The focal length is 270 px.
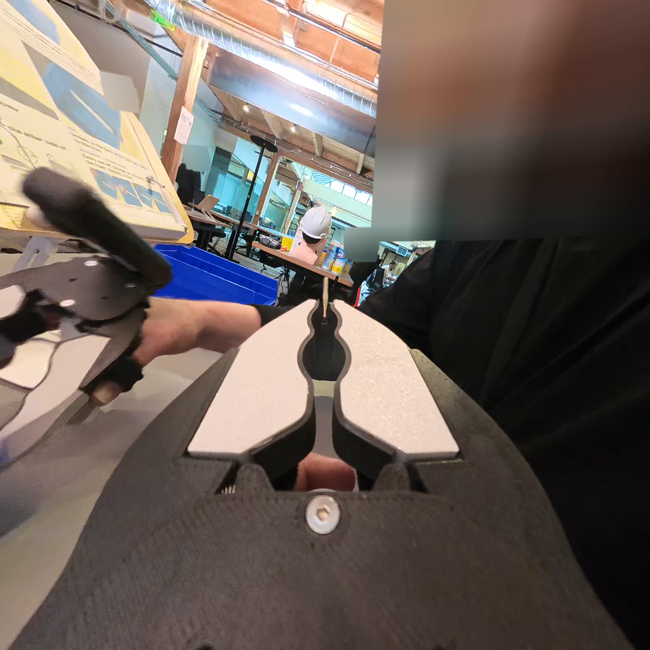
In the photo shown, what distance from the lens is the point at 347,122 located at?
399.4 centimetres

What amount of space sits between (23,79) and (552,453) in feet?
1.905

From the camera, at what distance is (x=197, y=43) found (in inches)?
139.81

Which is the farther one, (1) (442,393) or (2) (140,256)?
(2) (140,256)

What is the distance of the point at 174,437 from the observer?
0.066 meters

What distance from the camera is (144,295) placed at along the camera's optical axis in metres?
0.230

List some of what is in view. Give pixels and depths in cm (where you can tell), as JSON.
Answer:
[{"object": "bin", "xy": [218, 278], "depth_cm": 53.9}, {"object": "grey table", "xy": [52, 492], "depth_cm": 20.0}, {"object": "thin metal screw", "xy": [325, 295]}, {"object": "tilted instruction board", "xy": [70, 141], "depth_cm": 30.0}]

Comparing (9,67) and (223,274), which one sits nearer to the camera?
(9,67)

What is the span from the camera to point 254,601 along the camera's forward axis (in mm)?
40

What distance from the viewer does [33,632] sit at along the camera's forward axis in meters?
0.040

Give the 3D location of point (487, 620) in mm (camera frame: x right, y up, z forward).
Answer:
(23, -42, 38)

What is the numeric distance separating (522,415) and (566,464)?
0.043 metres

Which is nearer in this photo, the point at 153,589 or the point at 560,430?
the point at 153,589

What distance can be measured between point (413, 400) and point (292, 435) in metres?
0.034

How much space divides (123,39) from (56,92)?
7234mm

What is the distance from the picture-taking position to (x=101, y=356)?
0.645 feet

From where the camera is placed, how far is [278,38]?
355.3 centimetres

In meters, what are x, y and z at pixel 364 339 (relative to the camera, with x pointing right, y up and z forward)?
(0.014, -0.005, 0.099)
